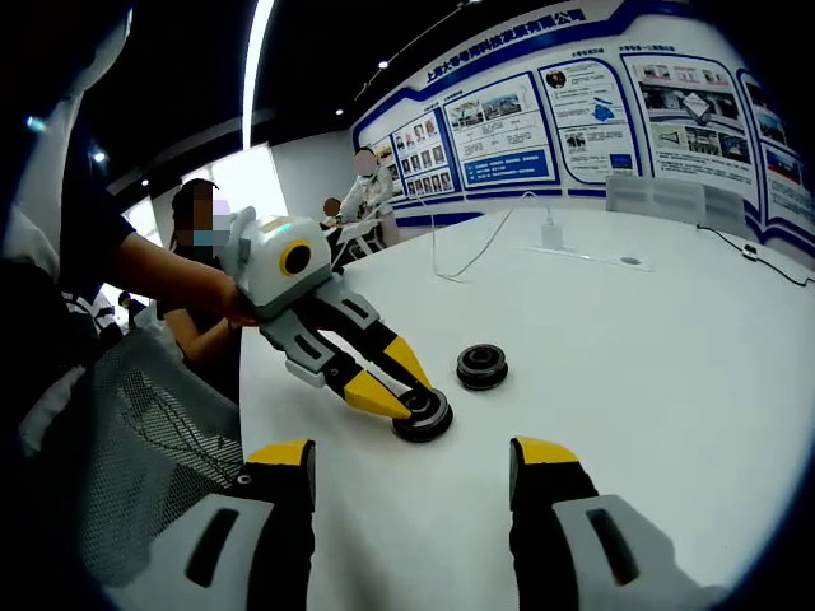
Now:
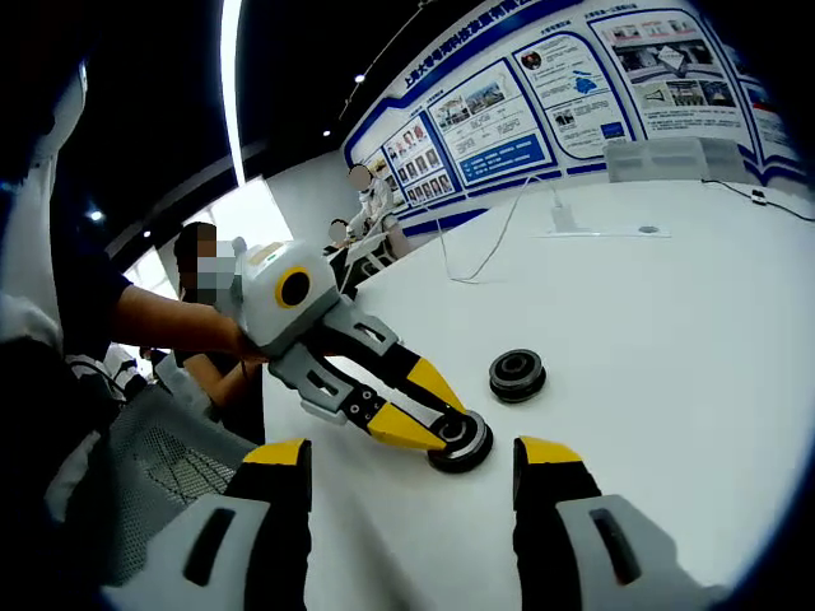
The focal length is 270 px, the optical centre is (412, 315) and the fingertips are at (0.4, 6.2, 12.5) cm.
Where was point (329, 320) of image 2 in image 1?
[320, 292]
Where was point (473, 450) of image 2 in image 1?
[434, 422]
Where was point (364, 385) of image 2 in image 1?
[345, 352]
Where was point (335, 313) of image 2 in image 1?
[326, 288]
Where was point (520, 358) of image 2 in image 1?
[486, 351]
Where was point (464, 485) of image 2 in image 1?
[423, 454]
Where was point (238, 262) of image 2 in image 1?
[249, 228]
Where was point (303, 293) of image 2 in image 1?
[303, 265]
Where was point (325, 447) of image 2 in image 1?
[298, 406]
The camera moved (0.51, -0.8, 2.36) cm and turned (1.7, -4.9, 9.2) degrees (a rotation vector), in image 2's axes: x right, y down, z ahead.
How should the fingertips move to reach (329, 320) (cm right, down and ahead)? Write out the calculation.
In image 1: (320, 292)
Lens distortion: too large to triangulate
Estimated depth ≈ 19.6 cm
Right of the camera ≈ -6.3 cm
Down from the camera ≈ 0.3 cm
Offset = (right, down, depth) - fingertips = (-6.3, 0.3, 19.6) - (0.4, 6.2, 12.5) = (-6.7, -5.9, 7.1) cm
Between the fingers? no
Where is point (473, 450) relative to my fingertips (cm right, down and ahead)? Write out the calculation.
In image 1: (434, 422)
Lens distortion: too large to triangulate
Estimated depth ≈ 14.4 cm
Right of the camera ≈ 3.6 cm
Down from the camera ≈ 8.0 cm
Offset = (right, down, depth) - fingertips = (3.6, 8.0, 14.4) - (0.4, 6.2, 12.5) = (3.2, 1.8, 1.9) cm
Between the fingers? no
